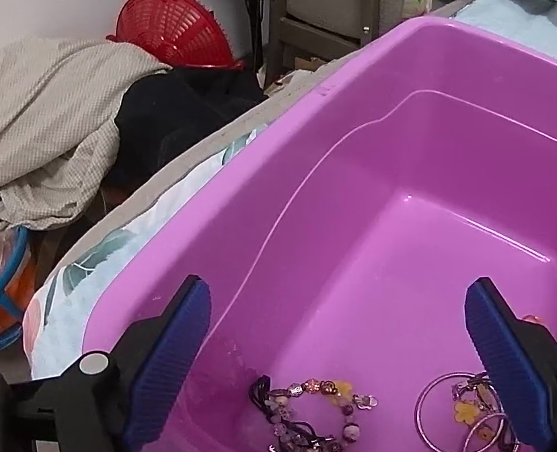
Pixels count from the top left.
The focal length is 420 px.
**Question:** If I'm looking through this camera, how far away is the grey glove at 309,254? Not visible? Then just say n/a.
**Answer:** n/a

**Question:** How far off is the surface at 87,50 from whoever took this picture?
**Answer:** Along the camera's viewing axis, the surface at 87,50 is 77.2cm out.

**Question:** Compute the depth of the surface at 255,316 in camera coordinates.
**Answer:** Measured from the camera, the surface at 255,316 is 23.9cm away.

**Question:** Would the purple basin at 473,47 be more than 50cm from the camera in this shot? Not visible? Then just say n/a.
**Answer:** No

